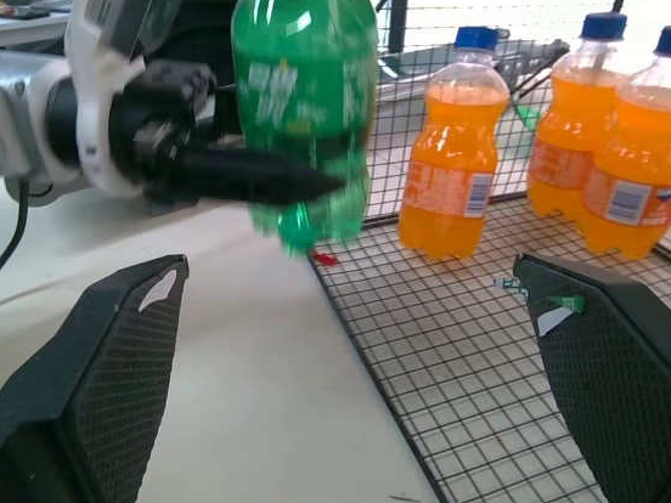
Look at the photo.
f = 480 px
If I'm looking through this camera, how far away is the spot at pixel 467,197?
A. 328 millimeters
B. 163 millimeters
A
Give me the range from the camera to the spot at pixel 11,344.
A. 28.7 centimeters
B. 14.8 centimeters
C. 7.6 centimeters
A
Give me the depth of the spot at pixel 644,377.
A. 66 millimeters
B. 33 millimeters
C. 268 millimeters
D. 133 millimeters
A
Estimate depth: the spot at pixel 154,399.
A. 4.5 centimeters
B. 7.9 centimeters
B
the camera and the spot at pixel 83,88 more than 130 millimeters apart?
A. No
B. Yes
B
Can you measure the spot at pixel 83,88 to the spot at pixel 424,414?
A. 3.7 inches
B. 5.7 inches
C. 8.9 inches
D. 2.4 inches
C
